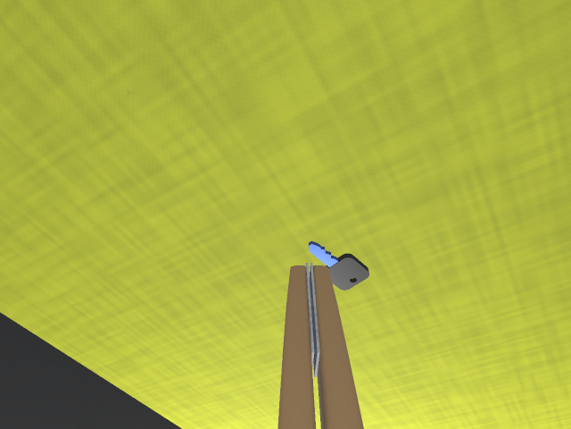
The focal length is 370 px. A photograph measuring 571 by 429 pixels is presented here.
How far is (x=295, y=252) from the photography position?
0.673ft

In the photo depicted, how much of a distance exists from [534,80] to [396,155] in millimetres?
59

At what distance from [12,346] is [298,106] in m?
0.57

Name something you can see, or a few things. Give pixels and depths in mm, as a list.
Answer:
- key (341,267): 206 mm

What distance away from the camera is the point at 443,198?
0.18 meters

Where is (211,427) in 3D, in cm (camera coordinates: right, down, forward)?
(-6.7, 19.2, 33.4)

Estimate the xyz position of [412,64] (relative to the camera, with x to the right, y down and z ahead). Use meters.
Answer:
(0.050, -0.059, 0.145)

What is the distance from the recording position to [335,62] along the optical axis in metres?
0.14

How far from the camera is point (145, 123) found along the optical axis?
163 millimetres

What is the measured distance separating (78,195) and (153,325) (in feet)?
0.35

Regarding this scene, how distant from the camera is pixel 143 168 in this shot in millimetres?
176

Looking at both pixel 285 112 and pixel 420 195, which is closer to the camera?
pixel 285 112

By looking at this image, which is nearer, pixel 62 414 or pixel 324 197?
pixel 324 197

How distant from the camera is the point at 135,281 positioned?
22.3cm

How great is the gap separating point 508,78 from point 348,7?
70 millimetres

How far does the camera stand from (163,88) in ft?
0.50

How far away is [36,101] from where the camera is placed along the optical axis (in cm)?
15.8

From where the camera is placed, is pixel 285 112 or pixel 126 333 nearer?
pixel 285 112
